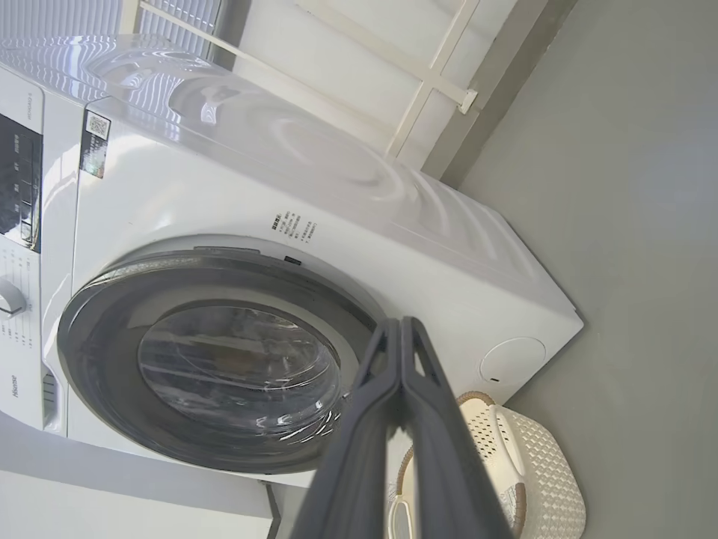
* **the point at (8, 254) observed depth:** 386 mm
* **the point at (678, 136) observed depth:** 503 mm
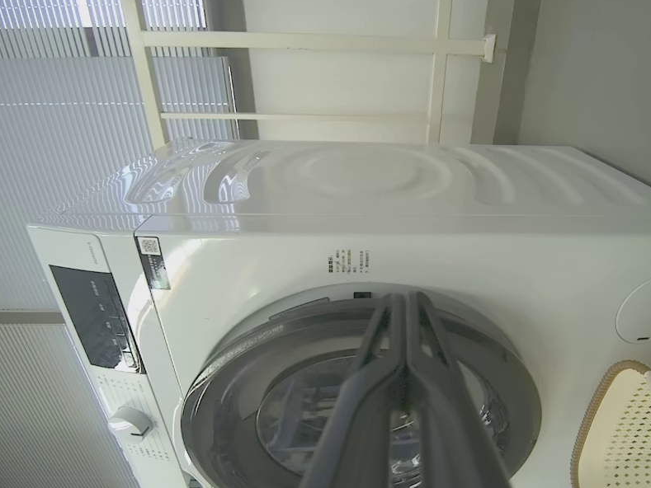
* **the point at (516, 16) observed depth:** 913 mm
* **the point at (37, 175) observed depth:** 1341 mm
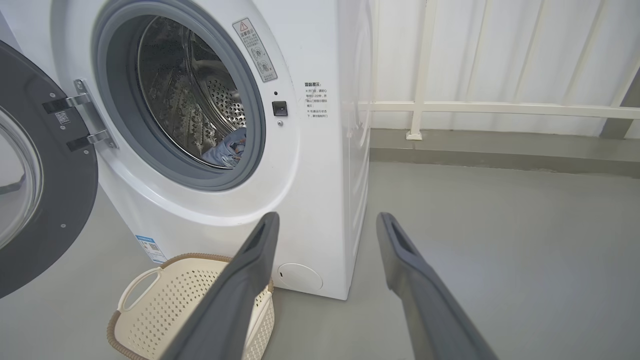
* **the point at (336, 30) observed depth:** 272 mm
* **the point at (433, 149) observed depth:** 1063 mm
